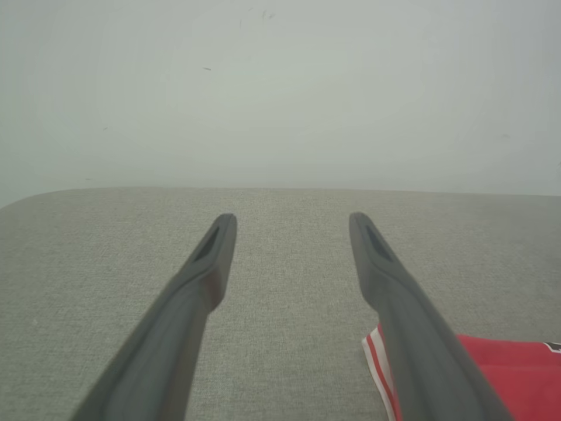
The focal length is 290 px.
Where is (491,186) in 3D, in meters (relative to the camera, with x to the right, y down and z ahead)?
(0.523, -0.060, 0.664)

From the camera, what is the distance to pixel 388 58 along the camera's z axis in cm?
51.7

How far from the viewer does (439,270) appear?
297 millimetres

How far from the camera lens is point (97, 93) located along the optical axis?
54.9 cm

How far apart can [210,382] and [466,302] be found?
0.23 m

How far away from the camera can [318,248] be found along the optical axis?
32.8cm

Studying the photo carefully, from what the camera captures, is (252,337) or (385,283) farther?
(252,337)

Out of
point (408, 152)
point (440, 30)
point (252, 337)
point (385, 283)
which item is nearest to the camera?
point (385, 283)

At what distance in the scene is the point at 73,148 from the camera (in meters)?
0.61

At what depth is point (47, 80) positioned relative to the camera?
0.54 m

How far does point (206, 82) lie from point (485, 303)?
54.7 cm

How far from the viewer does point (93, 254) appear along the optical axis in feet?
1.05

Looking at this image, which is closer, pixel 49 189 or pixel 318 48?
pixel 318 48

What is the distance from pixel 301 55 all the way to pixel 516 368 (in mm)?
534

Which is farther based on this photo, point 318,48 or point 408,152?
point 408,152

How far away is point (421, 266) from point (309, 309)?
0.451ft

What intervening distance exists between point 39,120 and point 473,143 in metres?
0.91

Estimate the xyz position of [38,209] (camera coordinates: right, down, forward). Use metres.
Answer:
(-0.338, -0.001, 0.416)

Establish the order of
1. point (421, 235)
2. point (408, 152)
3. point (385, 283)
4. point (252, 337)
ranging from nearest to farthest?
point (385, 283) → point (252, 337) → point (421, 235) → point (408, 152)

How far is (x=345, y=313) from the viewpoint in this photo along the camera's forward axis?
0.828 feet

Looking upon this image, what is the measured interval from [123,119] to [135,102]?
46 mm

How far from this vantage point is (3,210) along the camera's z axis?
42.7 centimetres

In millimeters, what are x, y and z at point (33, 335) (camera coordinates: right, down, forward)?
(-196, 100, 236)
